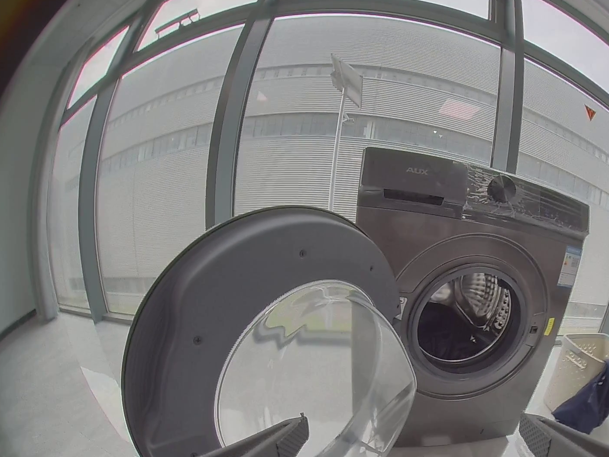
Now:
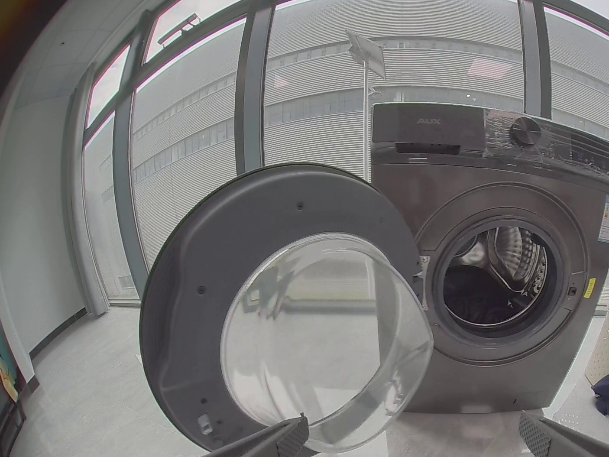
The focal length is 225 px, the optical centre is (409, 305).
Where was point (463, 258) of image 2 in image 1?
[431, 296]
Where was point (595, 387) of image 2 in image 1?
[555, 413]
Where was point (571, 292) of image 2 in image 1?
[533, 330]
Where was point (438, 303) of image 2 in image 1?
[412, 343]
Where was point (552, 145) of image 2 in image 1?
[523, 202]
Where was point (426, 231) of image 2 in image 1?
[405, 274]
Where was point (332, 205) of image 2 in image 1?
[332, 253]
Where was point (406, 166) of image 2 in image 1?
[391, 211]
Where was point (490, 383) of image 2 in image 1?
[458, 415]
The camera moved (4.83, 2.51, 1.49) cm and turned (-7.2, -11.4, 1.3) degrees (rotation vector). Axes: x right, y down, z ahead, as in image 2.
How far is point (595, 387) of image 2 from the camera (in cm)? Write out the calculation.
In image 1: (555, 413)
Lens distortion: too large to triangulate
Depth by eye ≈ 67.7 cm
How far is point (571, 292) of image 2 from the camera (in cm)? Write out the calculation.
In image 1: (533, 330)
Lens distortion: too large to triangulate
Depth by eye ≈ 48.7 cm
